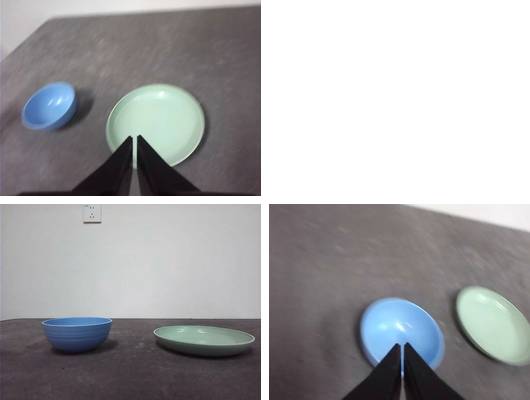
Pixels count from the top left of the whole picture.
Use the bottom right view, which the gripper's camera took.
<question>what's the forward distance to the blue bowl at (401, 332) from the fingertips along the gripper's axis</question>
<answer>25.4 centimetres.</answer>
